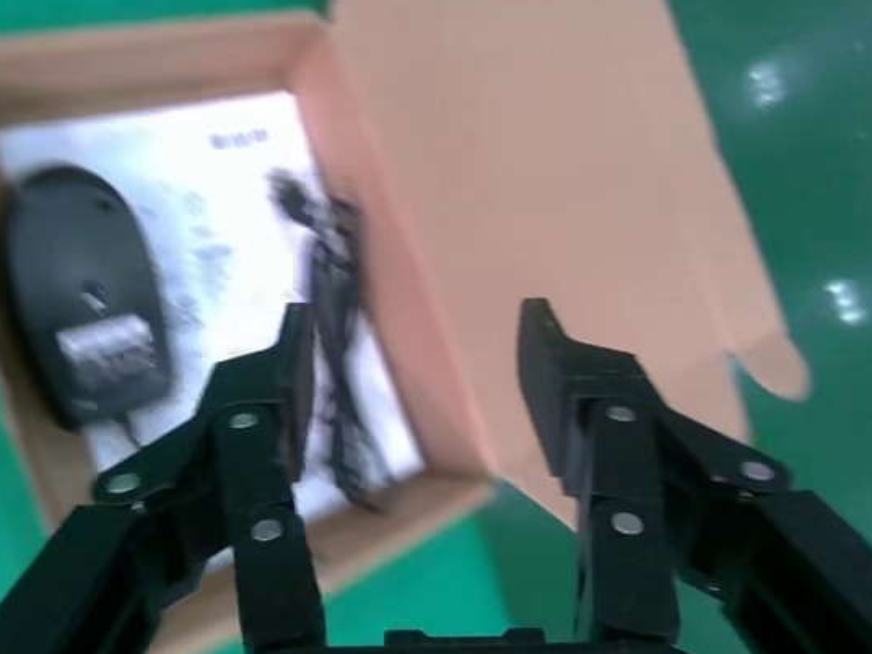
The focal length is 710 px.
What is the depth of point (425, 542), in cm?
35.7
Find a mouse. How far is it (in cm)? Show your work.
Position in the image: (83, 308)
Endpoints: (51, 166), (118, 423)
Apparent size = √((118 - 51)² + (423 - 166)²) = 266 px
Real size ≈ 10.5 cm
Distance from the camera = focal length · real size / apparent size = 710 · 10.5 / 266 = 28.0 cm
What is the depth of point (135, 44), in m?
0.285
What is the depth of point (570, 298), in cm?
34.3
